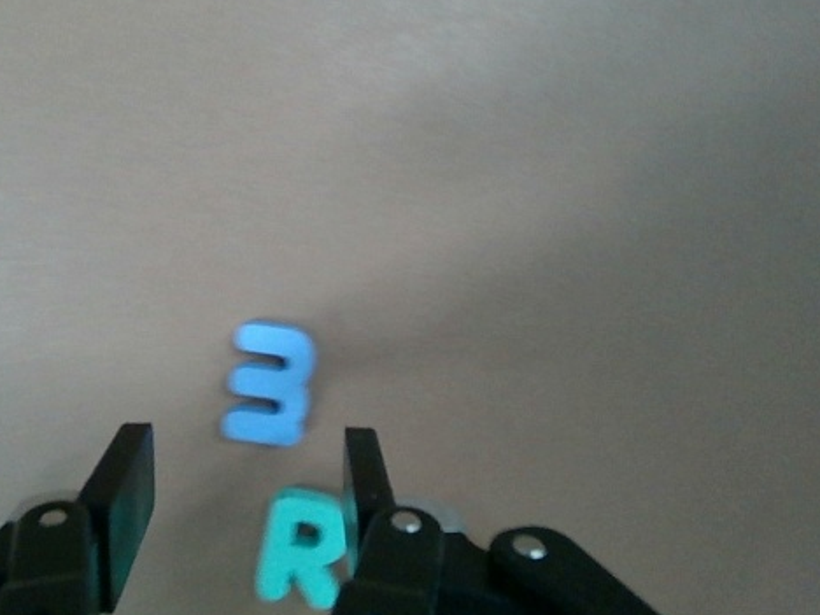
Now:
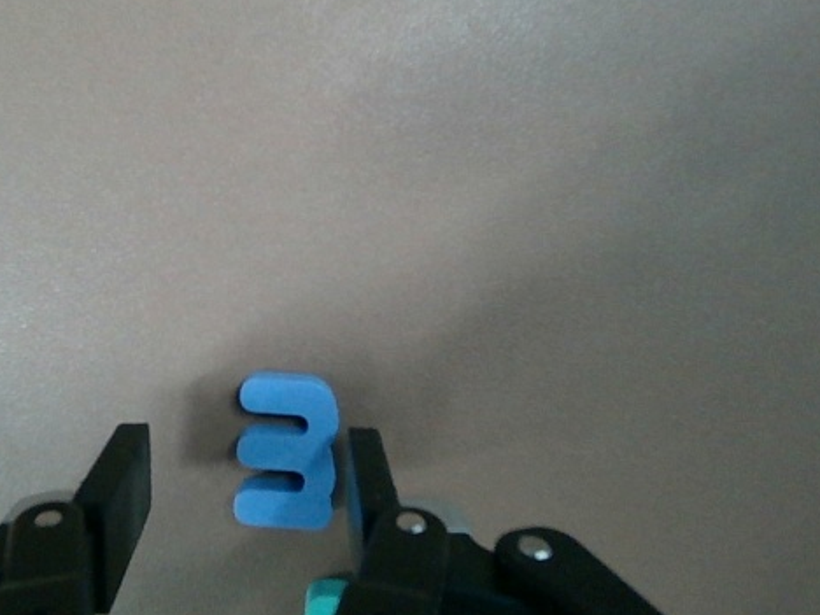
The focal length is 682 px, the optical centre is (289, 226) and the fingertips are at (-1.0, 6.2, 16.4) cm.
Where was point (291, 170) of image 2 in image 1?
[291, 167]
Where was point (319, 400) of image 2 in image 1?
[299, 345]
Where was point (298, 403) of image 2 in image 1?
[280, 346]
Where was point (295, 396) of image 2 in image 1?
[278, 340]
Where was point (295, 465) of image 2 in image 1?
[273, 394]
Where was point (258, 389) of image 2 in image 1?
[245, 333]
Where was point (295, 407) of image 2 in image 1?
[277, 349]
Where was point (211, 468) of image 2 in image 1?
[201, 397]
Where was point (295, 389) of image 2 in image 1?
[278, 335]
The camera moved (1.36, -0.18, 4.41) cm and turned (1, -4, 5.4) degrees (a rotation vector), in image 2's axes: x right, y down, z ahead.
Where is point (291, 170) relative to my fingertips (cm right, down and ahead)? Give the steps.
Same point in image 1: (291, 167)
Lens distortion: small
Without the rotation = (291, 167) rotated by (-1, 4, -5.4) degrees = (334, 177)
Disparity in x = 334 - 291 = 43 px
Pixels from centre = 334 - 289 = 45 px
Depth = (focal length * move right - pixels from centre * move ahead) / disparity = (682 * 1.36 - 45 * 4.41) / 43 = (927.52 - 198.45) / 43 = 729.07 / 43 = 17.0 cm
Right of the camera = (x - centre x) * depth / focal length = (291 - 289) * 17.0 / 682 = 0.0 cm
Down from the camera = (y - centre y) * depth / focal length = (170 - 226) * 17.0 / 682 = -1.4 cm
From the fingertips = (right, down, depth) - fingertips = (0.0, -1.4, 17.0) - (-1.0, 6.2, 16.4) = (1.0, -7.6, 0.6) cm
Between the fingers? no
